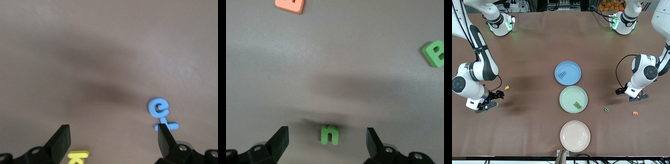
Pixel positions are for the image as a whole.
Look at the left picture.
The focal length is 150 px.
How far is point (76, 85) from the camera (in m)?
0.250
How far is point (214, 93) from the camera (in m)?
0.245
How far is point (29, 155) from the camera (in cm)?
9.9
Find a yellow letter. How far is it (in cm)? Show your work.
Pixel: (78, 155)
Edge pixels: (67, 157), (88, 157)
Size in the image = 88 - 67 = 21 px
Real size ≈ 3.6 cm
Depth = focal length × real size / size in the image = 150 × 3.6 / 21 = 25.7 cm
